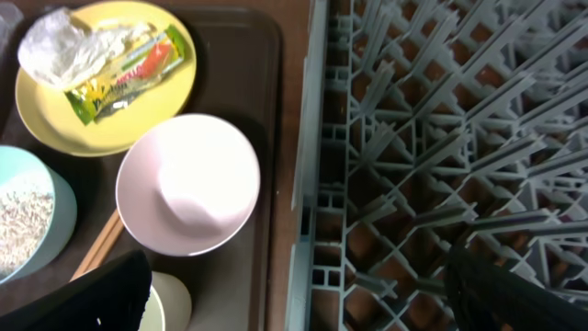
Prompt: To put the wrapper at the pink-white bowl at 188,184, which way in the frame must it move? Answer with up or down.
Response: down

Prompt: Which lateral direction in the image, right or left, should the pink-white bowl at 188,184 be shifted to align with the gripper?
Response: right

Prompt: Does a 37 centimeters forward stroke of the gripper carry the fingertips past the pink-white bowl at 188,184? Write 1 for yes and 0 for no.
Response: 1

Prompt: Need to move the gripper toward the wrapper — which way sideways should it go?
Response: left

